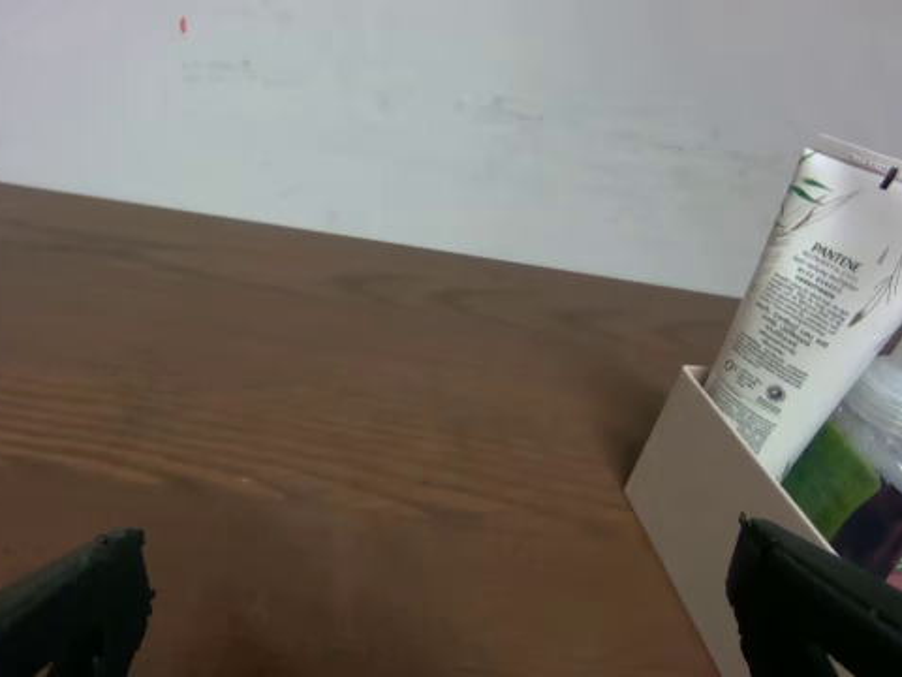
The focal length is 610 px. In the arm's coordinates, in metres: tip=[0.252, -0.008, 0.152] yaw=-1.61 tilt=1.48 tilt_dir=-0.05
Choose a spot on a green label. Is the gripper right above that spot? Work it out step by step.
Green label: pixel (829, 482)
Spot straight below the gripper: below the picture
Gap right in the picture ~ 0.206 m
Gap up in the picture ~ 0.140 m
Picture right, in the arm's axes = (cos(yaw), sin(yaw)) = (cos(-1.61), sin(-1.61)) = (-0.039, -0.999)
Picture up, in the arm's axes = (-sin(yaw), cos(yaw)) = (0.999, -0.039)
Move = gap right * picture right + gap up * picture up = 0.206 * (-0.039, -0.999) + 0.140 * (0.999, -0.039) = (0.132, -0.211) m
Goal = tip + move = (0.252, -0.008) + (0.132, -0.211) = (0.384, -0.219) m
Length of the move = sqrt(0.132**2 + (-0.211)**2) = 0.249 m
Lined up (within 0.02 m)? 0.249 >= 0.02, so no
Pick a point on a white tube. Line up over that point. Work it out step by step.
White tube: pixel (880, 219)
Spot straight below the gripper: below the picture
Gap right in the picture ~ 0.176 m
Gap up in the picture ~ 0.165 m
Picture right, in the arm's axes = (cos(yaw), sin(yaw)) = (cos(-1.61), sin(-1.61)) = (-0.039, -0.999)
Picture up, in the arm's axes = (-sin(yaw), cos(yaw)) = (0.999, -0.039)
Move = gap right * picture right + gap up * picture up = 0.176 * (-0.039, -0.999) + 0.165 * (0.999, -0.039) = (0.158, -0.182) m
Goal = tip + move = (0.252, -0.008) + (0.158, -0.182) = (0.410, -0.190) m
Length of the move = sqrt(0.158**2 + (-0.182)**2) = 0.241 m
Already lined up (within 0.02 m)? 0.241 >= 0.02, so no
